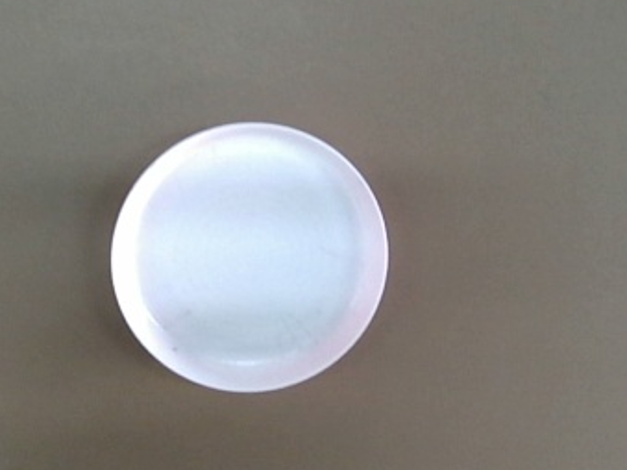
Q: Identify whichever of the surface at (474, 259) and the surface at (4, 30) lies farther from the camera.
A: surface at (474, 259)
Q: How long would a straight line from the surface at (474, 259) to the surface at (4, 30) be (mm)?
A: 350
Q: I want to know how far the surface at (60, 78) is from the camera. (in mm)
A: 447
